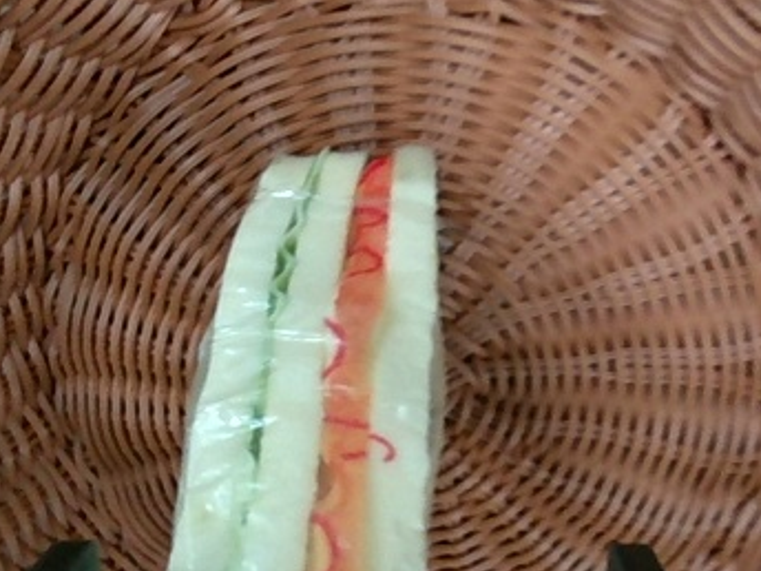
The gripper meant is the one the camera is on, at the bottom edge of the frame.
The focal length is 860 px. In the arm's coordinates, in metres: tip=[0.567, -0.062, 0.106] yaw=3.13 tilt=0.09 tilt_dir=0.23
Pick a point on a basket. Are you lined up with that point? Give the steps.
Basket: pixel (724, 291)
Spot straight below the gripper: (360, 556)
Error right in the image ≈ 0.089 m
Error up in the image ≈ 0.034 m
Image right, in the arm's axes = (cos(yaw), sin(yaw)) = (cos(3.13), sin(3.13)) = (-1.000, 0.012)
Image up, in the arm's axes = (-sin(yaw), cos(yaw)) = (-0.012, -1.000)
Move = error right * image right + error up * image up = 0.089 * (-1.000, 0.012) + 0.034 * (-0.012, -1.000) = (-0.089, -0.033) m
Target = tip + move = (0.567, -0.062) + (-0.089, -0.033) = (0.478, -0.095) m
Distance to move = sqrt((-0.089)^2 + (-0.033)^2) = 0.095 m
Lined up (within 0.02 m)? 0.095 >= 0.02, so no
